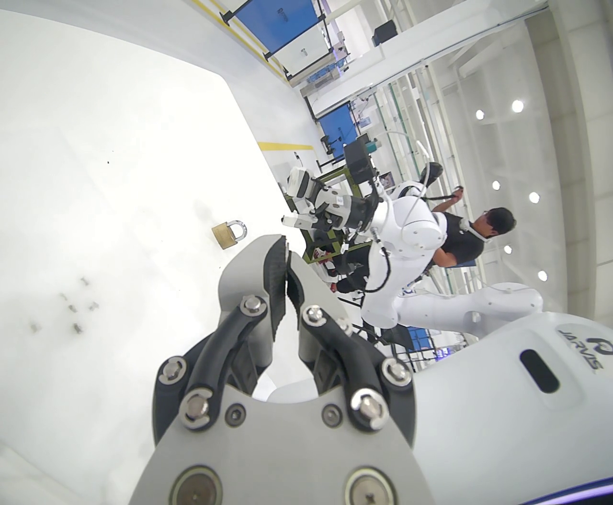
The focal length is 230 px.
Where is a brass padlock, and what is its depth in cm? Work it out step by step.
Location: (222, 232)
Edges: (226, 222), (236, 243)
Size in pixels = √((236 − 226)² + (243 − 222)²) = 23 px
Actual size ≈ 4.2 cm
Depth = focal length × actual size / size in pixels = 230 × 4.2 / 23 = 42.0 cm
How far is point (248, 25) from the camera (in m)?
2.88
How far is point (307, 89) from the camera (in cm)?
480.7
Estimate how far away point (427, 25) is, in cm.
321.0
